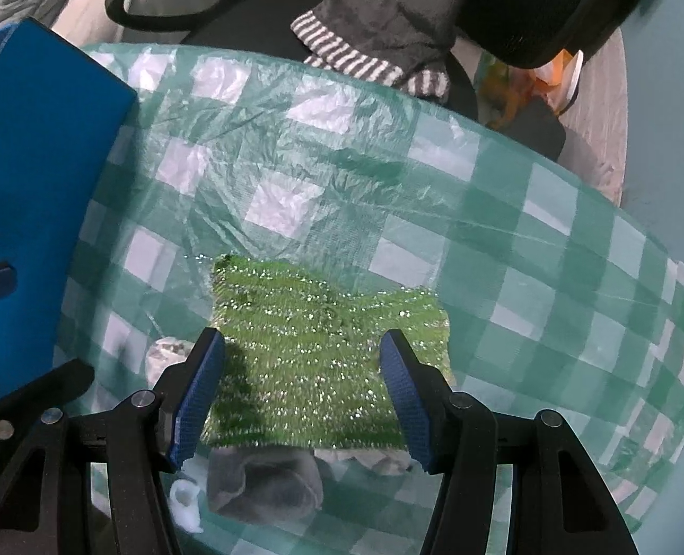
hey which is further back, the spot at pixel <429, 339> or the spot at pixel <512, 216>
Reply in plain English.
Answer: The farther one is the spot at pixel <512, 216>.
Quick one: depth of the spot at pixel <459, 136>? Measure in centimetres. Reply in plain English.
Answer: Roughly 15.8 cm.
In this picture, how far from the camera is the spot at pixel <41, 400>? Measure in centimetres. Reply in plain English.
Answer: Maybe 6.8 cm.
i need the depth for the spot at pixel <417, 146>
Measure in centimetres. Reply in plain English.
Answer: It's about 15.9 cm away.
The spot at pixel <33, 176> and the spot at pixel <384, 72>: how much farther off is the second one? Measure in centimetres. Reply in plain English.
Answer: The spot at pixel <384, 72> is farther by 22.7 cm.
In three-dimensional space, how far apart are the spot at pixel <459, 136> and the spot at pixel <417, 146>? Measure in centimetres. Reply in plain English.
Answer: About 2.6 cm.
